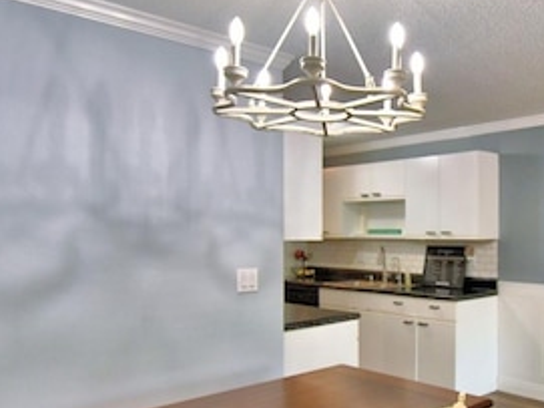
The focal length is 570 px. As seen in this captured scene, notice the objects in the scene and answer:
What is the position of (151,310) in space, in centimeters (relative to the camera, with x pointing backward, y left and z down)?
(-280, 53, 50)

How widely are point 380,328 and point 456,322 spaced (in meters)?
0.79

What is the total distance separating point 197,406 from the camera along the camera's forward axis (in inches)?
88.3

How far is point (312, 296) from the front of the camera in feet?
18.6

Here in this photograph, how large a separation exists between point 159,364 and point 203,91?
134 centimetres

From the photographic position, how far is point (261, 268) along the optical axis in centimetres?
313

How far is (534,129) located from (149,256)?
128 inches

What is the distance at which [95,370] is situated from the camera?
265cm

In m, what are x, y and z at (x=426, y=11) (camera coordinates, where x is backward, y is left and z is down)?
(-2.44, -0.68, -0.83)

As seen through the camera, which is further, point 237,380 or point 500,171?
point 500,171

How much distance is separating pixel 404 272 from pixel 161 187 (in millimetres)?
3285

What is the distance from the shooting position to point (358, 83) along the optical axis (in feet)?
12.2

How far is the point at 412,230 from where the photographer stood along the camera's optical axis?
16.4 feet

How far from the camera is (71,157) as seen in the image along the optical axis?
2.64m

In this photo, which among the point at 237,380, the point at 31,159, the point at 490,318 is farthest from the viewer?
the point at 490,318

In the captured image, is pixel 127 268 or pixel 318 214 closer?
pixel 127 268

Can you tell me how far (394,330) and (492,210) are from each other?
4.39ft

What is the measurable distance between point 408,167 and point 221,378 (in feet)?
9.24

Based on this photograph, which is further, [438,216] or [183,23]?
[438,216]

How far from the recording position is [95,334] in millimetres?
2658

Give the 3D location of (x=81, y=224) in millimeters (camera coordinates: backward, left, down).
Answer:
(-2651, 776, 96)

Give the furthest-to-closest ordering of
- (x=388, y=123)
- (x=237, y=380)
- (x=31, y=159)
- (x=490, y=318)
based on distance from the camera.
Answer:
(x=490, y=318) → (x=237, y=380) → (x=31, y=159) → (x=388, y=123)

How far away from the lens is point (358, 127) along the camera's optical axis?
2.15m
